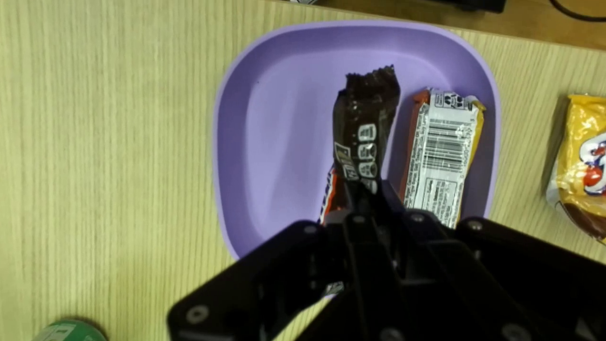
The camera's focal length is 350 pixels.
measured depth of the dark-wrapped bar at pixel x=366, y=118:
141 millimetres
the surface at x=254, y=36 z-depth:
231 millimetres
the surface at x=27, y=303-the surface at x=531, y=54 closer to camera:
the surface at x=531, y=54
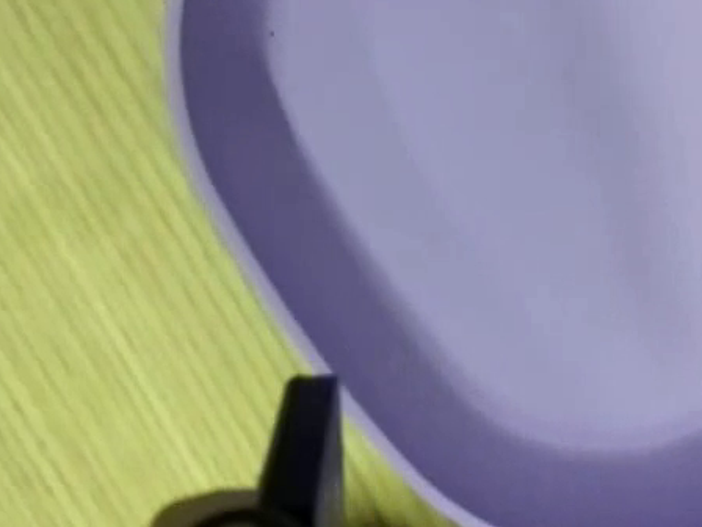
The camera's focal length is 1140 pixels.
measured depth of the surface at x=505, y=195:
261 millimetres
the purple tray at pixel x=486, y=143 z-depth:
259 millimetres
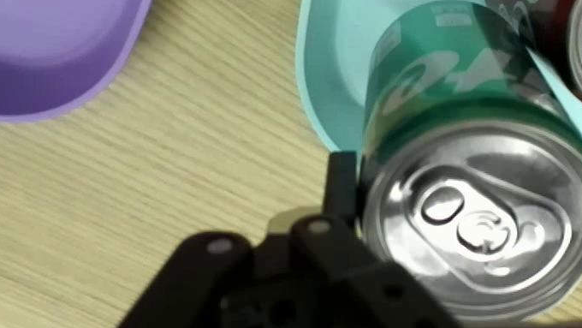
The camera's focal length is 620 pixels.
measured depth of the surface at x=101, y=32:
283 millimetres
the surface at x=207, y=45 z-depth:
284 millimetres
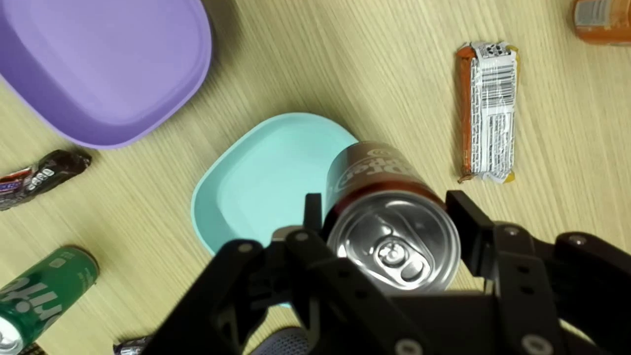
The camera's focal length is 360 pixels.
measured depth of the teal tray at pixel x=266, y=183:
356 millimetres
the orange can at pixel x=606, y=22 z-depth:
251 millimetres
